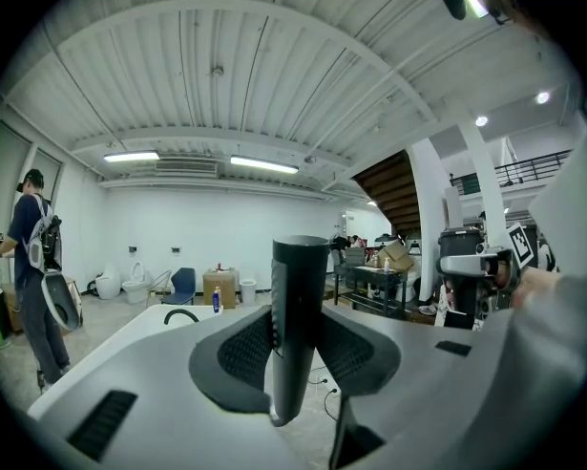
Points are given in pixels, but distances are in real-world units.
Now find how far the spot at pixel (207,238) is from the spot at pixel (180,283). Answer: About 134.3 cm, straight-line.
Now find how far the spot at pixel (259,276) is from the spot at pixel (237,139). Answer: About 284.9 cm, straight-line.
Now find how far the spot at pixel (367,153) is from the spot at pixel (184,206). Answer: About 388.3 cm, straight-line.
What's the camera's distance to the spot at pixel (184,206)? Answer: 274.7 cm from the camera.
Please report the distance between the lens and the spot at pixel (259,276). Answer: Roughly 332.6 cm.
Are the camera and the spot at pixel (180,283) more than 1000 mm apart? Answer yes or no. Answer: yes
